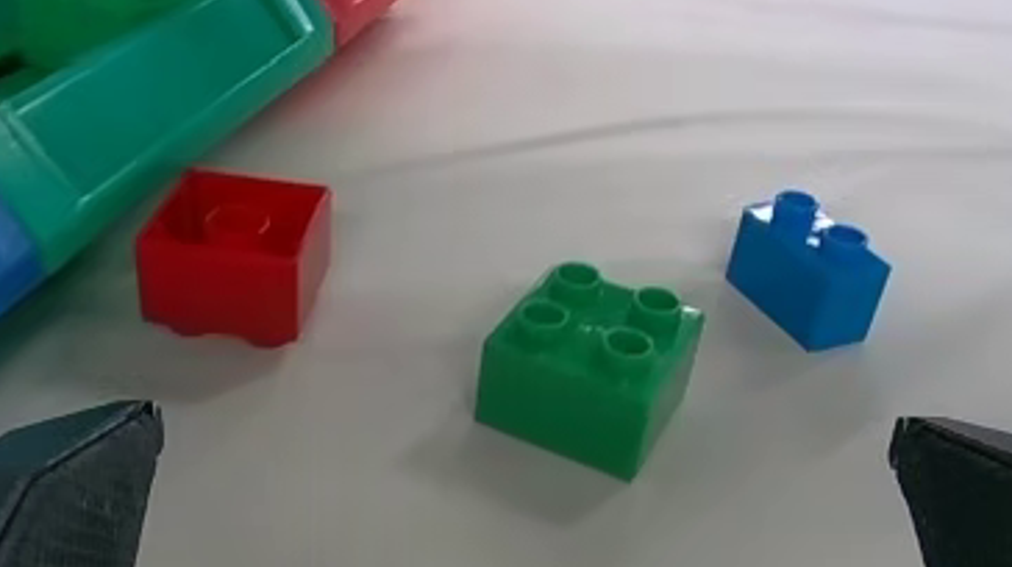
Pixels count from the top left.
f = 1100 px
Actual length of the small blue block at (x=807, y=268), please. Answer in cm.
3.7
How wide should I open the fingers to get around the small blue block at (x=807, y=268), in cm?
2.5
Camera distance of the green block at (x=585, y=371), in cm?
19.4
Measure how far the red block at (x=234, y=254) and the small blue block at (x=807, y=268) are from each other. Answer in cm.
11.9
